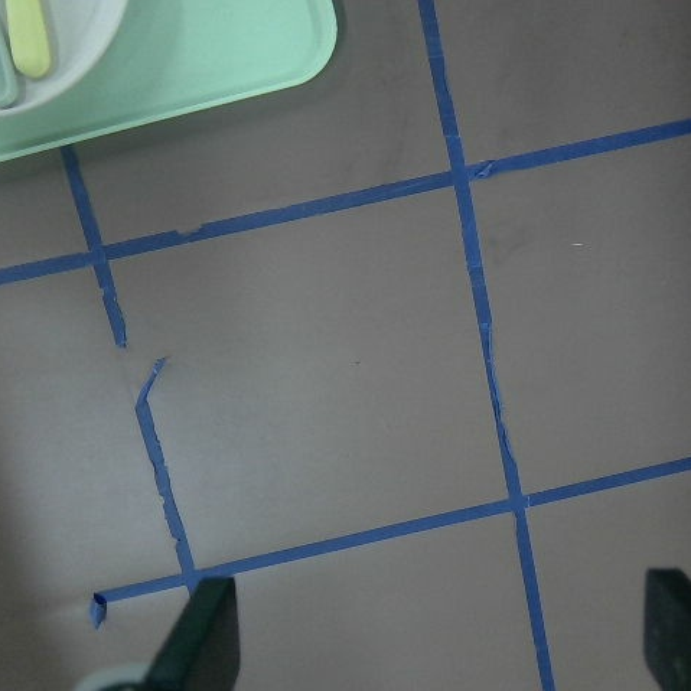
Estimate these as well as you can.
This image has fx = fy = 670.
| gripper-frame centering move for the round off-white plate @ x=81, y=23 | 8 in left, 9 in up |
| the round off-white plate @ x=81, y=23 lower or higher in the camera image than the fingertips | higher |
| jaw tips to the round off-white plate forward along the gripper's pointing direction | 11 in |
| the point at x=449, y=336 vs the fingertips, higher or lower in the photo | higher |
